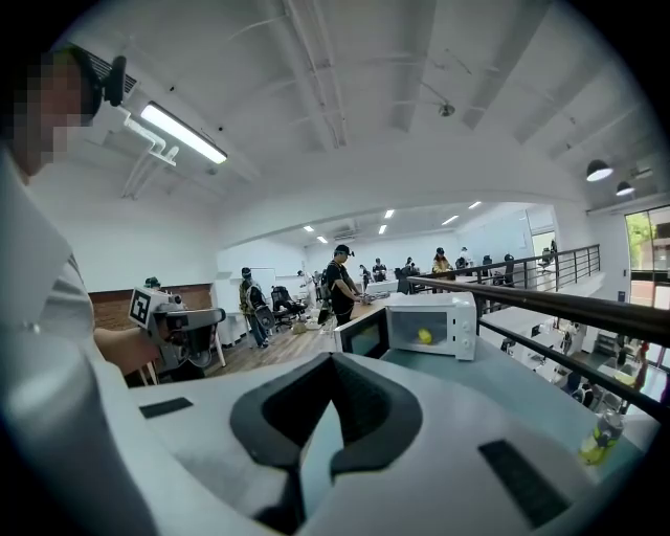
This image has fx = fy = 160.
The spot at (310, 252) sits 5.22m from the camera.
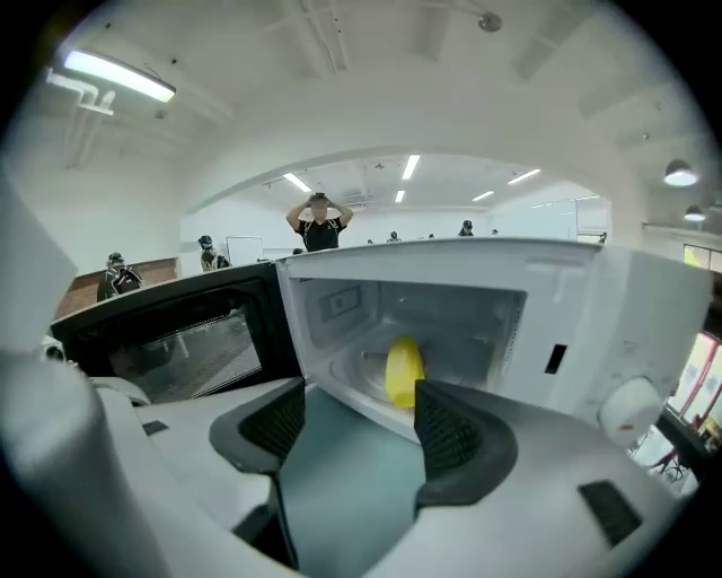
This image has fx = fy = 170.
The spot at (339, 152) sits 1.47m from the camera.
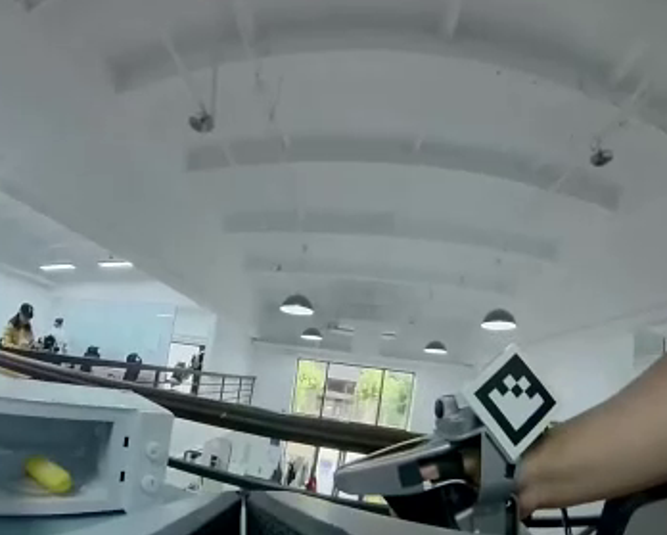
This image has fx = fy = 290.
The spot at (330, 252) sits 5.05m from the camera.
